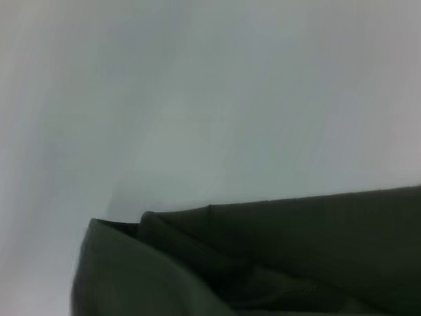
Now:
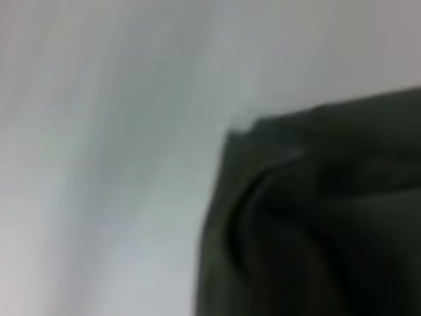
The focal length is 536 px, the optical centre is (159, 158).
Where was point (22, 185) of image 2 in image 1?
out of view
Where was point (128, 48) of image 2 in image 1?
[23, 129]
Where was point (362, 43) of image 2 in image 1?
[248, 149]
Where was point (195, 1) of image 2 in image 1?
[94, 89]
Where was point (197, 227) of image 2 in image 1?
out of view
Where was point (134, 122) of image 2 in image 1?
[18, 210]
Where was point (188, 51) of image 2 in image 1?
[82, 138]
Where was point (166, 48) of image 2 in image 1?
[60, 133]
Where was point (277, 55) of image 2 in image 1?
[168, 153]
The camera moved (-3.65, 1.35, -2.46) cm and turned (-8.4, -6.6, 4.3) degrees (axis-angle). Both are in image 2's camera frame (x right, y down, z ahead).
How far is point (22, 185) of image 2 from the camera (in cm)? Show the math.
Match in image 1: out of view, so can't triangulate
Depth ≈ 52.8 cm
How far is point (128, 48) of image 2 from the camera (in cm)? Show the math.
Match in image 1: (23, 129)
Lens distortion: small
Without the rotation = (23, 129) rotated by (8.4, 6.6, -4.3) degrees = (81, 59)
Disparity in x = 81 - 128 = -47 px
Pixels from centre = 81 - 159 = -78 px
Depth = (focal length * move right - pixels from centre * move ahead) / disparity = (536 * (-3.65) - (-78) * (-2.46)) / (-47) = (-1956.4 - 191.88) / (-47) = -2148.28 / (-47) = 45.7 cm
